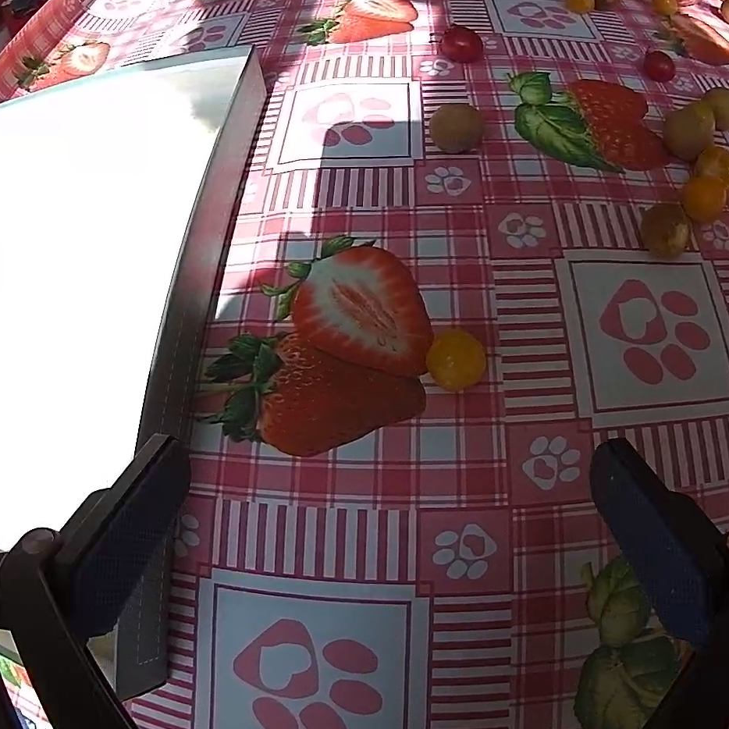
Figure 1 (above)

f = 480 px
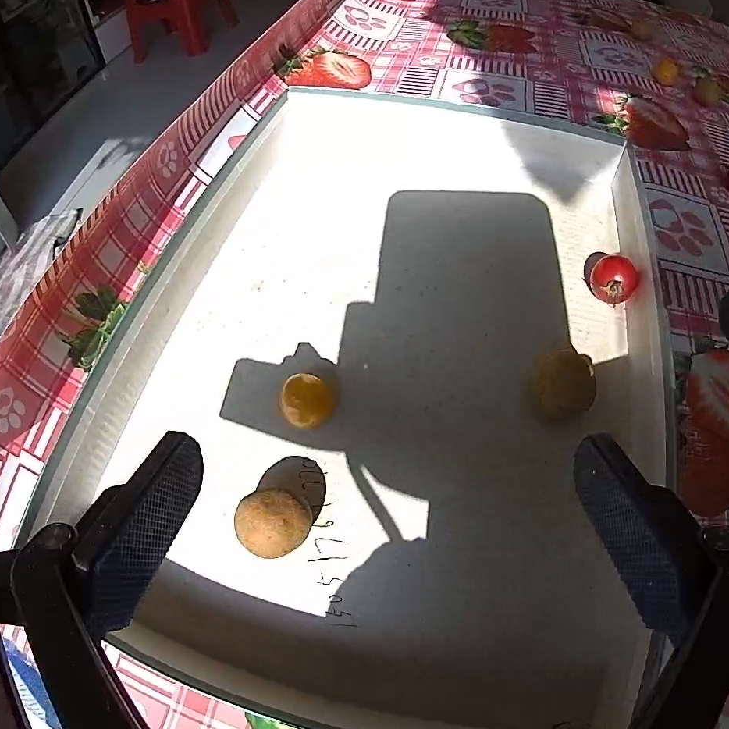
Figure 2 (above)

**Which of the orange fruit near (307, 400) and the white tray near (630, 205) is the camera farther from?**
The white tray.

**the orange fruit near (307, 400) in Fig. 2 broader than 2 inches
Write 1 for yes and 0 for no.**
0

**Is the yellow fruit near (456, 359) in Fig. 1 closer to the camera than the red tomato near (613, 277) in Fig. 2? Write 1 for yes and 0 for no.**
1

